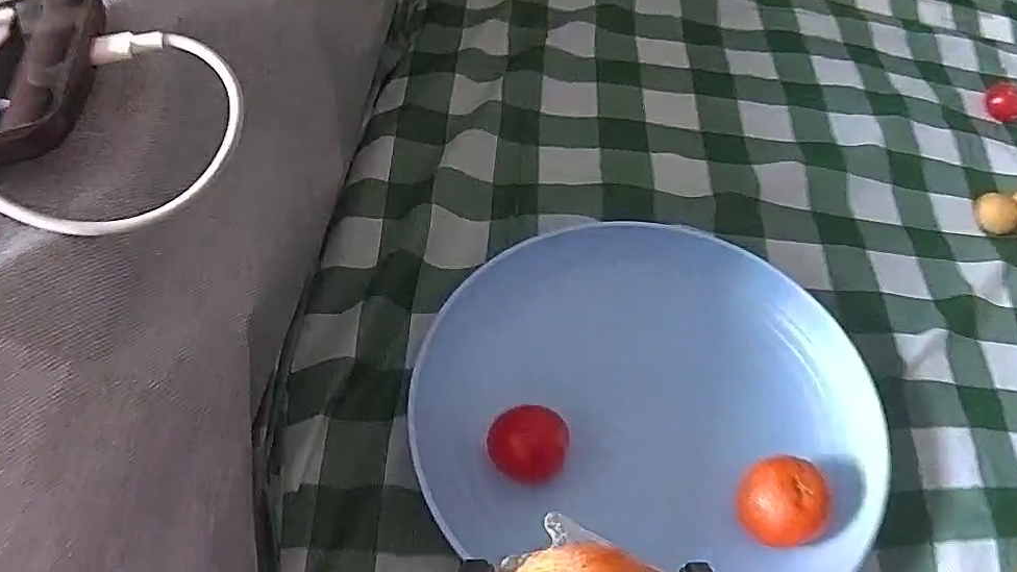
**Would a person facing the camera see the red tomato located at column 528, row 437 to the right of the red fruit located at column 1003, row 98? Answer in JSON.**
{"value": "yes"}

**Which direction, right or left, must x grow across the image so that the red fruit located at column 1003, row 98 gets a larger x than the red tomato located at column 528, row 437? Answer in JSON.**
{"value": "right"}

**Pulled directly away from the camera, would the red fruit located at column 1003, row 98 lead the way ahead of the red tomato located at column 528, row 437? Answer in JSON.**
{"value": "yes"}

